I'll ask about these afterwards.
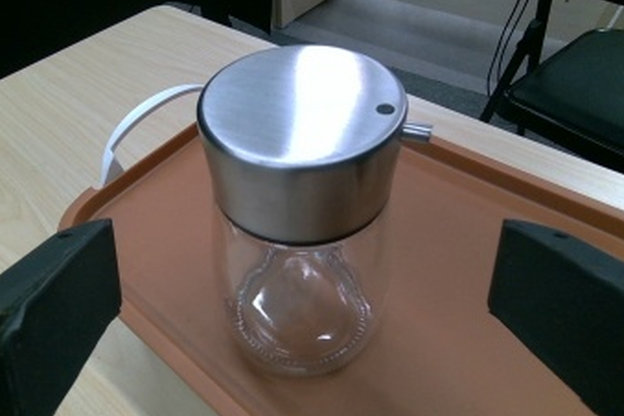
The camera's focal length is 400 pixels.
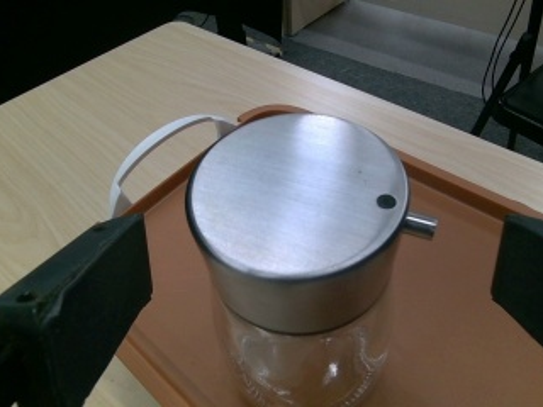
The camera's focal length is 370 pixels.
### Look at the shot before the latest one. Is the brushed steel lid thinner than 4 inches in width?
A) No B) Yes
B) Yes

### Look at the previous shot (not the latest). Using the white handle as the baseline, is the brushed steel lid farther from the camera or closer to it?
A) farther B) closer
B) closer

